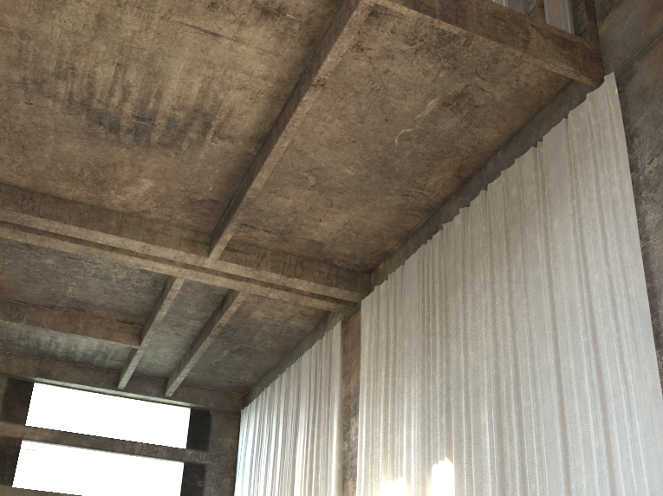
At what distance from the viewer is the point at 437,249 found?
13761 mm

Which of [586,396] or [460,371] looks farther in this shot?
[460,371]

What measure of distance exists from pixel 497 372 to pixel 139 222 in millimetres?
7807

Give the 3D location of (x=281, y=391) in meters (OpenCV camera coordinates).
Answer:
(-1.35, 3.87, 20.21)

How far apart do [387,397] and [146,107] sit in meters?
6.68

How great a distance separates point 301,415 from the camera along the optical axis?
60.1 feet

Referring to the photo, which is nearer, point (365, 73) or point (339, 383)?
point (365, 73)

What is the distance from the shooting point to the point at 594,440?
8750 millimetres

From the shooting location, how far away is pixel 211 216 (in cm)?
1507

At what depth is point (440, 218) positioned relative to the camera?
14.3 meters

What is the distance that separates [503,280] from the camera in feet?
37.8

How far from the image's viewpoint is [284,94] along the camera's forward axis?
1200 centimetres

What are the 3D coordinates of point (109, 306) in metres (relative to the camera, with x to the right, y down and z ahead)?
(-5.51, 1.47, 18.84)

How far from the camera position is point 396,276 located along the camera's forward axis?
1510cm

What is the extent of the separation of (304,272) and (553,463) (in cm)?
790

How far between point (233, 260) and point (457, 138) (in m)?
5.38

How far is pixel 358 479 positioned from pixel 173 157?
695 centimetres

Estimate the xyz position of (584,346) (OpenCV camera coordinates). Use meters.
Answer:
(3.13, 1.22, 9.35)

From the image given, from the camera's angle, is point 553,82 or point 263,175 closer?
point 553,82

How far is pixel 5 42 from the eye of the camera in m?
11.3

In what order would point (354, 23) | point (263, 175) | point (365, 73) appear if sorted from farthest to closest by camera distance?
point (263, 175)
point (365, 73)
point (354, 23)

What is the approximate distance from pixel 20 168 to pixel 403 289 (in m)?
7.37

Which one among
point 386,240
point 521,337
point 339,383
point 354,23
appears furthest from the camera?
point 339,383
